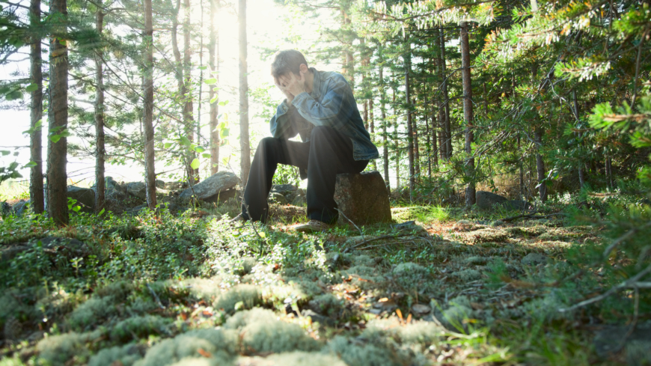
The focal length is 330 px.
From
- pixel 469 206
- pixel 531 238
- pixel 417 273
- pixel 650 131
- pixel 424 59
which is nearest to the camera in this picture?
pixel 650 131

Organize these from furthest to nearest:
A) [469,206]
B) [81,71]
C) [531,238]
[81,71], [469,206], [531,238]

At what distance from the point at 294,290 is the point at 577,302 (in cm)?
120

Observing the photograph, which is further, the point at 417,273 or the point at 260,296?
the point at 417,273

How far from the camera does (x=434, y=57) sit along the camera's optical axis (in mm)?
9203

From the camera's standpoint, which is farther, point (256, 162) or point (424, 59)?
point (424, 59)

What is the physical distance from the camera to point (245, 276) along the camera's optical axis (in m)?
1.93

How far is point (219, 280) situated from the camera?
1911 mm

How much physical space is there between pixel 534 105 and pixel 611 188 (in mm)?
917

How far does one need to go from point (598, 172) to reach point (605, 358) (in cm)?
561

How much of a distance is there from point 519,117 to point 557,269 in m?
1.67

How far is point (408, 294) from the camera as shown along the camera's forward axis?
1.70 meters

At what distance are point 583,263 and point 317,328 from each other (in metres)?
1.27

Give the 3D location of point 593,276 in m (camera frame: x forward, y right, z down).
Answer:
(1.63, 1.31, 0.46)

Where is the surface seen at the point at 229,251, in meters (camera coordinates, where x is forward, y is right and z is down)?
(2.53, -0.73, 0.52)

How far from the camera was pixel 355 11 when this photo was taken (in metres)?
2.92

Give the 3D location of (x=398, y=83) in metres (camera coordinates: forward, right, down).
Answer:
(10.33, 2.26, -3.08)

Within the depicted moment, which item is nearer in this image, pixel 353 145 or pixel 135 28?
pixel 353 145

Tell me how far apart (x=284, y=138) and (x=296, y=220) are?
1272 millimetres

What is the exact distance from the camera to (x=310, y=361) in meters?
1.02

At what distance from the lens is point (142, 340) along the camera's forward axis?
49.2 inches

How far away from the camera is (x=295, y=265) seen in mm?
2191

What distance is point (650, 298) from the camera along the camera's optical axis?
3.62 feet
